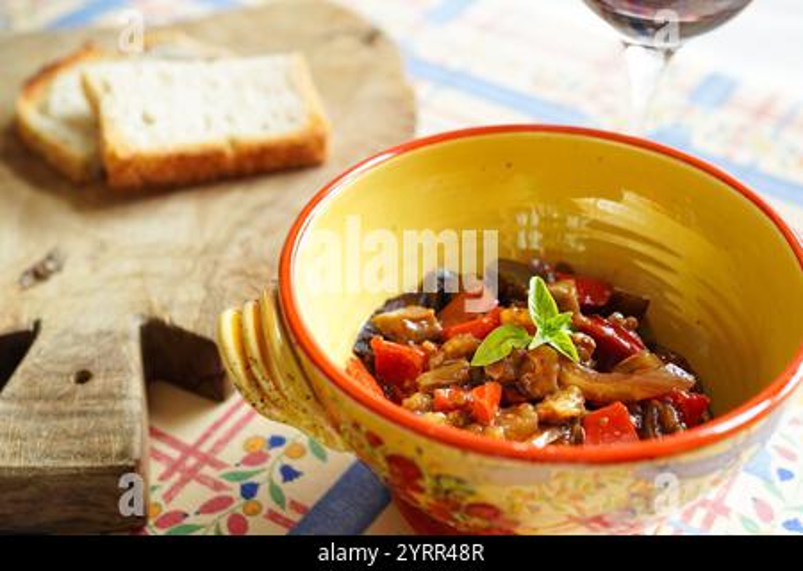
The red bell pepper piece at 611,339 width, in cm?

~1.4 cm

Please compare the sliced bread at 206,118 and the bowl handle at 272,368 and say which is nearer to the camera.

the bowl handle

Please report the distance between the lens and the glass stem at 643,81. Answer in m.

~0.612 m

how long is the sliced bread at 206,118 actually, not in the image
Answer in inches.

~4.1 in

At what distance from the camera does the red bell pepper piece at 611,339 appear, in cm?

~51.9 cm

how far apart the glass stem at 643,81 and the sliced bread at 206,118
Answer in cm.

~20.9 cm

